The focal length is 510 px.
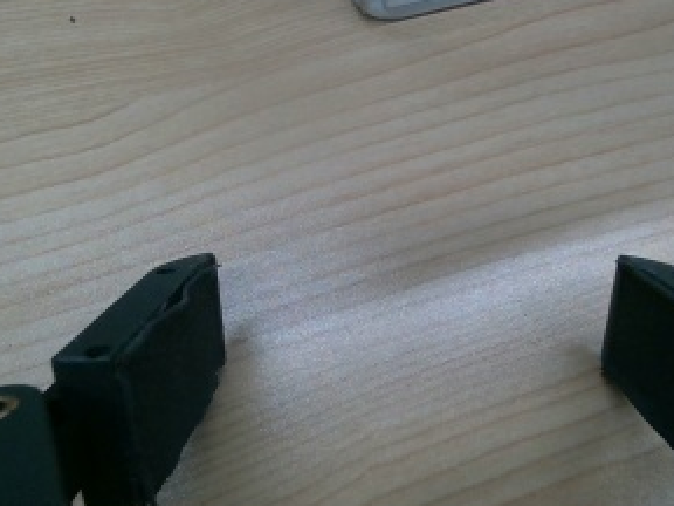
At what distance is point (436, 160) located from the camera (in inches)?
5.01

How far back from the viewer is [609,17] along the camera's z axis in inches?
5.94

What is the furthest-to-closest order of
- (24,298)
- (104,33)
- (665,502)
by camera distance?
(104,33), (24,298), (665,502)

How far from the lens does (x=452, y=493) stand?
0.091m

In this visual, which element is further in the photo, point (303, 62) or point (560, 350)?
point (303, 62)

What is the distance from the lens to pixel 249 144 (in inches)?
5.20

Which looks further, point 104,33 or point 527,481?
point 104,33

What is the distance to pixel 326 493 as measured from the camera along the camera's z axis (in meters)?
0.092

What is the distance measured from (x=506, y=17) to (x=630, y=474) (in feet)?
0.423

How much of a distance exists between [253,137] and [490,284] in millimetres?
70

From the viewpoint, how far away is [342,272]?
0.113m

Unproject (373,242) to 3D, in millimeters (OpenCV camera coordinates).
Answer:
(8, -2, 117)

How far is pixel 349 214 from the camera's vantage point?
121mm

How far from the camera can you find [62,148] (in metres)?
0.134

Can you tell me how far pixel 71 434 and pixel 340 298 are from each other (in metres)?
0.059

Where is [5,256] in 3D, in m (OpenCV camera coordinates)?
(-0.075, 0.001, 0.119)

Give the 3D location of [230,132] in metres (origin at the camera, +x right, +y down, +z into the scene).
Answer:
(-0.028, -0.032, 0.134)

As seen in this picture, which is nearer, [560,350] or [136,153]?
[560,350]

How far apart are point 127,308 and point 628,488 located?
0.299 feet

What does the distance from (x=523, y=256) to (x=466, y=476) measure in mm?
49

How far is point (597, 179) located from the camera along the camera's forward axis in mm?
123

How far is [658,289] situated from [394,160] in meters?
0.069

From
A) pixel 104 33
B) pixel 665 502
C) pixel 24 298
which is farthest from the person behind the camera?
pixel 104 33
